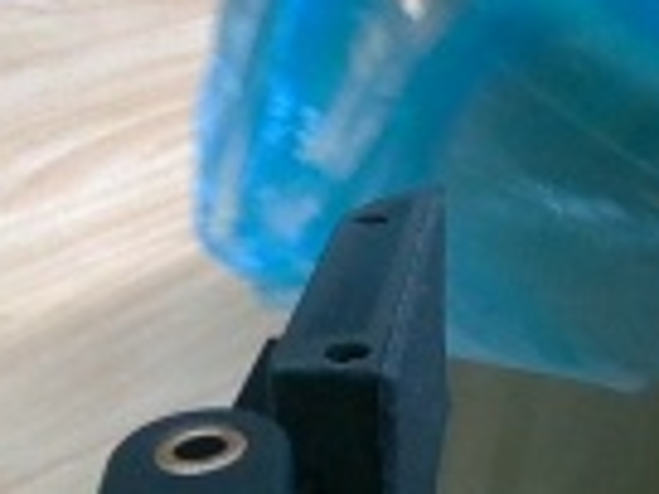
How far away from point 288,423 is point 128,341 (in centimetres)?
28.3

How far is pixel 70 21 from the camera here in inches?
20.00

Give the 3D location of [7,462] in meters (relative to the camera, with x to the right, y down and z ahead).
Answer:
(-0.087, 0.060, 0.312)

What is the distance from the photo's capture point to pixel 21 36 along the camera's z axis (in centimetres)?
49.3

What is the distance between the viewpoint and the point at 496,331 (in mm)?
140

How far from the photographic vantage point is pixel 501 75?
129mm

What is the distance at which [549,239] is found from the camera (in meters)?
0.134

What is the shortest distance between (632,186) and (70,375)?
0.249 m

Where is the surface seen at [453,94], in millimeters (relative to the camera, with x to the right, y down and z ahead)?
(16, -20, 134)

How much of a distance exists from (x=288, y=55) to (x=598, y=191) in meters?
0.054

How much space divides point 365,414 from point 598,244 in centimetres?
6.4

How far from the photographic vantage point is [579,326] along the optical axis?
132 millimetres

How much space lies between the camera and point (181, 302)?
0.368 m

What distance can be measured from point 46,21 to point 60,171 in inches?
4.63

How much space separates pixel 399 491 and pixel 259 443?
0.012 meters

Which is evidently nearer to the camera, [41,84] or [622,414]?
[622,414]

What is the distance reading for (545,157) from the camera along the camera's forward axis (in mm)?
132

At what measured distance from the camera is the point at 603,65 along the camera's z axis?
0.121m

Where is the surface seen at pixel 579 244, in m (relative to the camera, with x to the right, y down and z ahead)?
(0.032, 0.000, 0.132)
